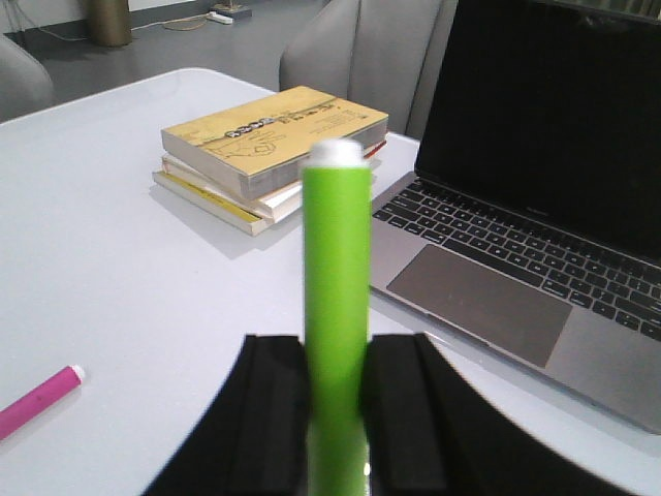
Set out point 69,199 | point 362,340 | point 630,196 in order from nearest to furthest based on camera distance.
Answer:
point 362,340 < point 630,196 < point 69,199

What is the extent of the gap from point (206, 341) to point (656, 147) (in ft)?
1.42

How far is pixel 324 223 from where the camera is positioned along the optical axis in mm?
98

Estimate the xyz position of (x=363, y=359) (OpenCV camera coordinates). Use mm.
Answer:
(8, 26, 108)

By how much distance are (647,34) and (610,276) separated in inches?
8.45

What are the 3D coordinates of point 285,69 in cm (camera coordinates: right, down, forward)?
(-7.8, -31.0, 95.2)

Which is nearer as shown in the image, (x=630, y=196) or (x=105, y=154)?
(x=630, y=196)

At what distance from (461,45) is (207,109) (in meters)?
0.38

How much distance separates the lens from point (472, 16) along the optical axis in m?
0.52

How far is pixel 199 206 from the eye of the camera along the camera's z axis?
0.53 meters

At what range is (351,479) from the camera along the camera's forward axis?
4.44 inches

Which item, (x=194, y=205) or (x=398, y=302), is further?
(x=194, y=205)

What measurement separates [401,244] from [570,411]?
201mm

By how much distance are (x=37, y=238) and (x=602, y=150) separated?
541 millimetres

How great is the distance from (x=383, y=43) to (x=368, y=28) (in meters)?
0.04

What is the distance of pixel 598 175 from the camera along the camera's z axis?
1.644ft

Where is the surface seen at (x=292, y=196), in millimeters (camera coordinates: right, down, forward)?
(-34, -39, 506)

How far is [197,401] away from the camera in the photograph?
0.35m

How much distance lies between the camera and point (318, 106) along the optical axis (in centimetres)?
60.7

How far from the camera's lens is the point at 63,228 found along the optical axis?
1.620 ft

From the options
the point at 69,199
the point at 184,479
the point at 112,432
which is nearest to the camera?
the point at 184,479

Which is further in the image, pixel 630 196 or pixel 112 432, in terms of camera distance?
pixel 630 196

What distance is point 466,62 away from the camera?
1.759 ft
